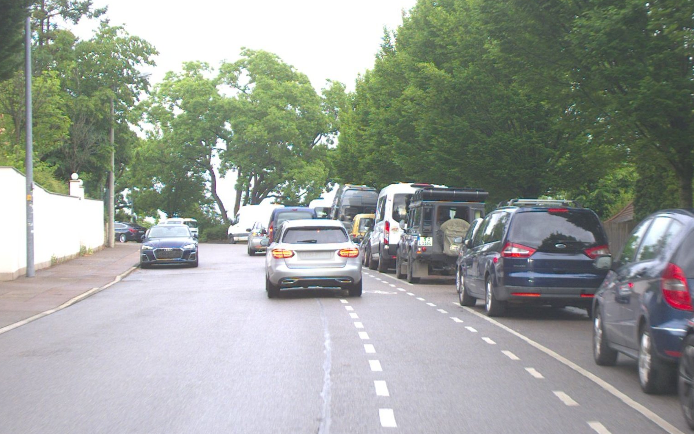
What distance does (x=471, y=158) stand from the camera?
3764 centimetres

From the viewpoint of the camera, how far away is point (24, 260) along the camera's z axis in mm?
40255

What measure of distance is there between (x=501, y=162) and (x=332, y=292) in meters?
8.77

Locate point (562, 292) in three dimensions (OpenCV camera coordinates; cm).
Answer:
(316, 110, 2300)

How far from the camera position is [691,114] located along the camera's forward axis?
73.7ft

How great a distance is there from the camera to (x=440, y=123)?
38367 mm

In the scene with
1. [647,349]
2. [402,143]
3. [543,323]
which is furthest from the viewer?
[402,143]

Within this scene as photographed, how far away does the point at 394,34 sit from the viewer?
46.7 meters

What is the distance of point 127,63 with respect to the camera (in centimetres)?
7580

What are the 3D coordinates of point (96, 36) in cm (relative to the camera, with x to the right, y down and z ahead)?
(-1223, -873, 7669)

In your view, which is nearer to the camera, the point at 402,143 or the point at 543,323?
the point at 543,323

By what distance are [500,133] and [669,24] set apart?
15862 millimetres

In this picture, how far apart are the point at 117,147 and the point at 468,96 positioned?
133ft

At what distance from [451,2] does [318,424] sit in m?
28.3

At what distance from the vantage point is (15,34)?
38939mm

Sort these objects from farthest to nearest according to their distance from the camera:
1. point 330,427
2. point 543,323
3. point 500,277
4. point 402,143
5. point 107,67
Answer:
point 107,67 > point 402,143 > point 500,277 > point 543,323 > point 330,427

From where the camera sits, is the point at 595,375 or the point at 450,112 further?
the point at 450,112

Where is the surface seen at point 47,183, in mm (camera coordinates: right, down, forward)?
(-7858, -873, 41199)

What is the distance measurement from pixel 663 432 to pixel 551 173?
26.3 metres

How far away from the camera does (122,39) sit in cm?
7836

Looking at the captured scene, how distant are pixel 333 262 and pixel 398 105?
728 inches

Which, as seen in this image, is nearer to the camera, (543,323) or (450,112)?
(543,323)

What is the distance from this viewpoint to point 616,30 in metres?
22.3
